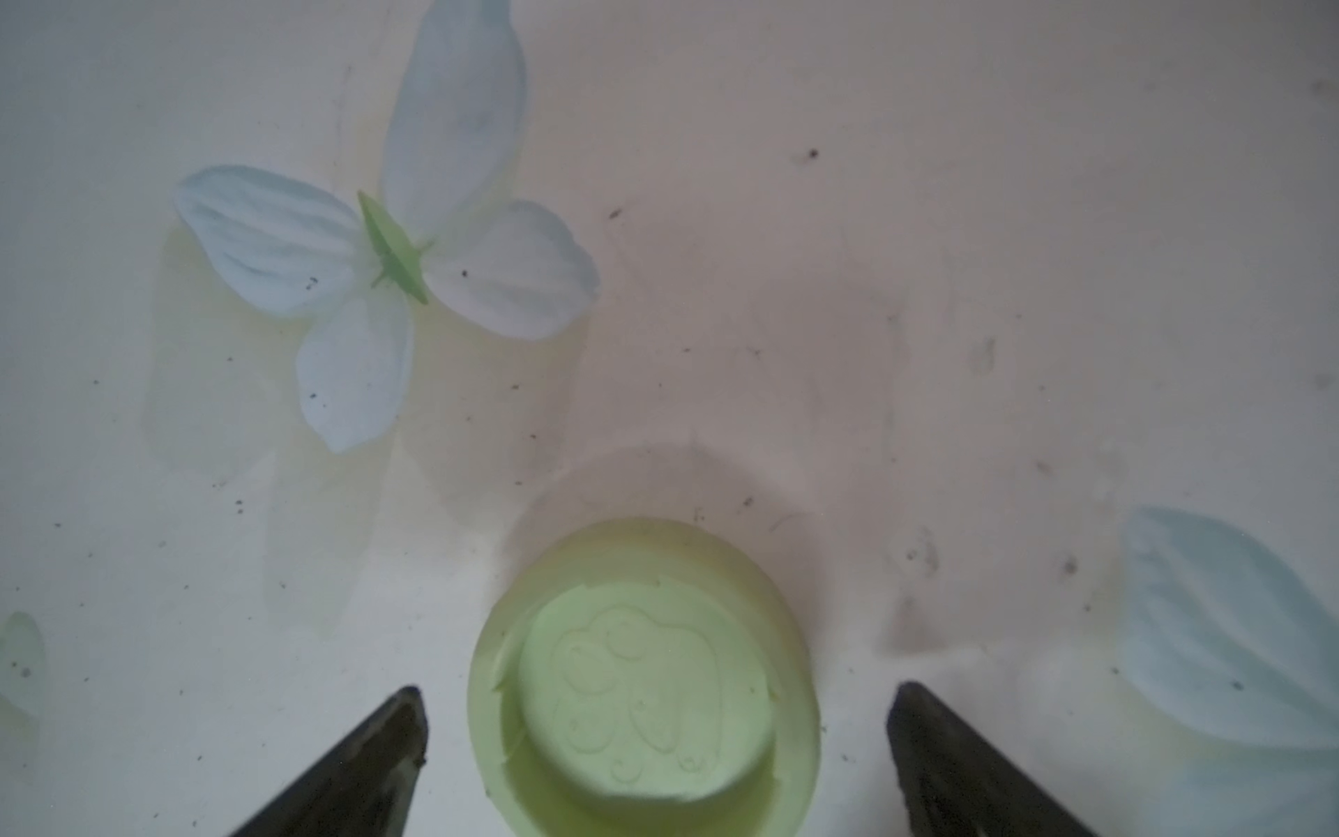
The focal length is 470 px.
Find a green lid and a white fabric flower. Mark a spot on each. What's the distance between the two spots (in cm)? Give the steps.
Green lid: pixel (644, 704), depth ~ 11.8 cm
White fabric flower: pixel (318, 263), depth ~ 12.4 cm
Difference in the image plane ~ 13.7 cm
Depth difference = 12.4 - 11.8 = 0.6 cm
Distance = sqrt(difference in the image plane**2 + depth difference**2) = sqrt(13.7**2 + 0.6**2) = 13.7 cm
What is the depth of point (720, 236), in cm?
10.6
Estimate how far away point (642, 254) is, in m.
0.109
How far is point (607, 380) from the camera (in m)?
0.113
